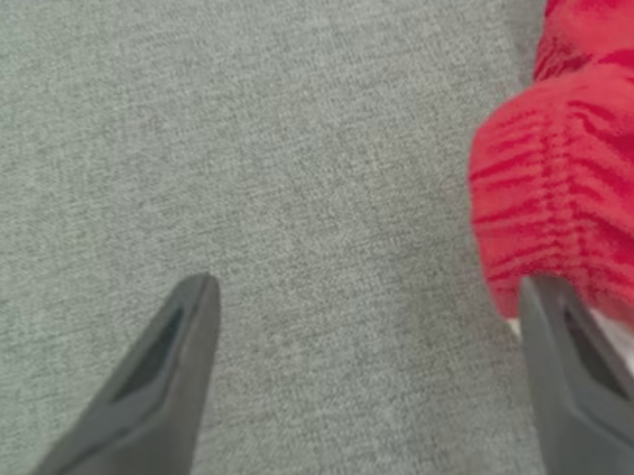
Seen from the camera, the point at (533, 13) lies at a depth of 18.7 cm.
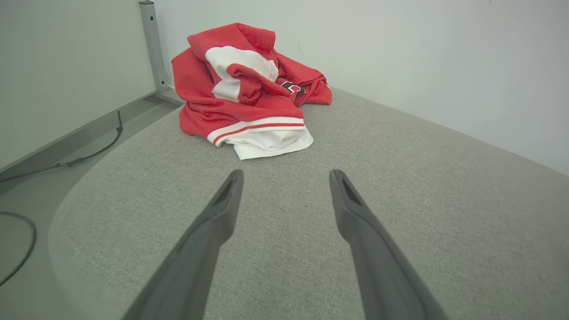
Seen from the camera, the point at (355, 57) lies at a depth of 58.1 cm.
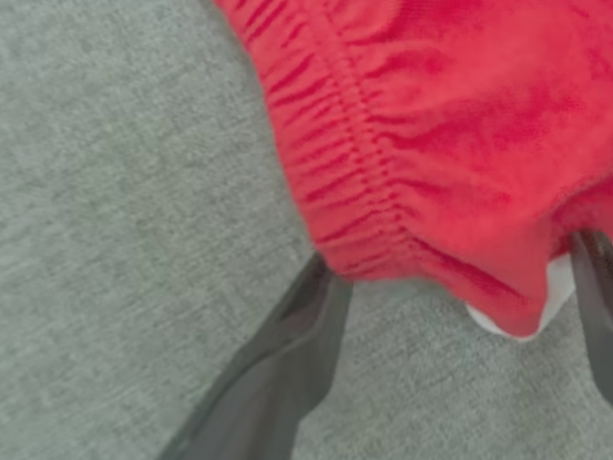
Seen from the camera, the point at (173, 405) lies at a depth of 10.6 cm.
